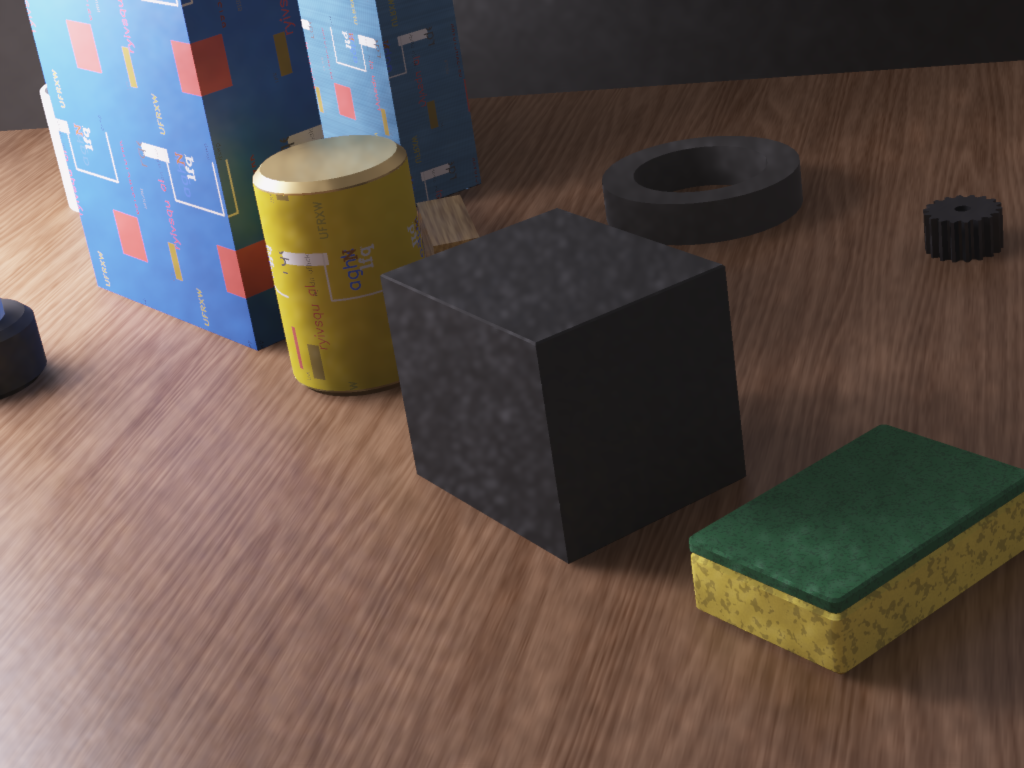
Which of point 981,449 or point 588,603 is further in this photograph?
point 981,449

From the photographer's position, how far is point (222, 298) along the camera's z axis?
3.175ft

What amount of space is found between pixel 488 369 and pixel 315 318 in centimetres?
17.9

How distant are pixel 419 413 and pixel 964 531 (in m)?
0.241

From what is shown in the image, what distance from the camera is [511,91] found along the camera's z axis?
5.448ft

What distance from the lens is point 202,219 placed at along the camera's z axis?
0.951 m

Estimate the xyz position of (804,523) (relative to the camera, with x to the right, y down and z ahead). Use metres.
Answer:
(0.105, 0.050, 0.664)

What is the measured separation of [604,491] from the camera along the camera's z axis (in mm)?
722

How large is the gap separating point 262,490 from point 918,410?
28.8 centimetres

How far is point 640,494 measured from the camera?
2.405ft

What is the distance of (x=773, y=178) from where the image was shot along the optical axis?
1016 mm

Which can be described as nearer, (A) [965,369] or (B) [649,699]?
(B) [649,699]

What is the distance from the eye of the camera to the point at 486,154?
1206 mm

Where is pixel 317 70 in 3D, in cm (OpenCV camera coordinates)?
(-12.3, -19.9, 117.3)

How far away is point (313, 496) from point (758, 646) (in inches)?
9.24

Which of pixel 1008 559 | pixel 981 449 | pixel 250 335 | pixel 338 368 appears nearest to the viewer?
pixel 1008 559

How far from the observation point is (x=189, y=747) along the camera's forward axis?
2.122 ft
